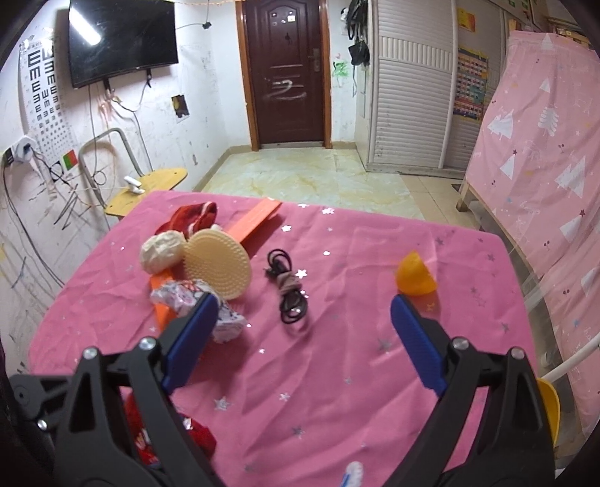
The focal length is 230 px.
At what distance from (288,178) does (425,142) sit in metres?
1.25

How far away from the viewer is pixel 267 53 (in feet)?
5.77

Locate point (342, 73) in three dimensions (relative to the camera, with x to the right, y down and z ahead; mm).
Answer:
(374, -1606, 1834)

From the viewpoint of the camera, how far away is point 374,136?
172.1cm

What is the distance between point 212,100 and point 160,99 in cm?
89.1

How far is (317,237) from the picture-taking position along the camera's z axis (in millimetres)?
248

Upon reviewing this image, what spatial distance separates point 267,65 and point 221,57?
500 mm

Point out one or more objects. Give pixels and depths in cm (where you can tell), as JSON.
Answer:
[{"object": "coiled black cable", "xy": [288, 289]}, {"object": "orange half-shell", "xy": [414, 277], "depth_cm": 17.4}, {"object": "red cloth", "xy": [194, 217], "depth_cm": 25.2}, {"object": "white wrapper", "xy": [177, 294], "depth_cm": 13.2}, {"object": "yellow ridged disc", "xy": [217, 262], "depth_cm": 19.0}, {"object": "red wrapper", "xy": [200, 438]}]

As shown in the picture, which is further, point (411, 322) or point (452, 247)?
point (452, 247)

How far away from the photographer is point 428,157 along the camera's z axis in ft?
5.84

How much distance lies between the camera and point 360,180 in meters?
1.82

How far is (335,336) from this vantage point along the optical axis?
163 mm

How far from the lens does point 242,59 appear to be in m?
1.73

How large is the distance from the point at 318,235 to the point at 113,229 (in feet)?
1.06

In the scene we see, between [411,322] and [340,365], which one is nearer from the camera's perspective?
[411,322]

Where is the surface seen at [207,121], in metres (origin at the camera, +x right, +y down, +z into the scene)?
(-0.914, -1.088, 1.841)

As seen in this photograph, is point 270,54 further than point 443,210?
Yes

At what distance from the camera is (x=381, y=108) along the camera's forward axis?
1.55 metres
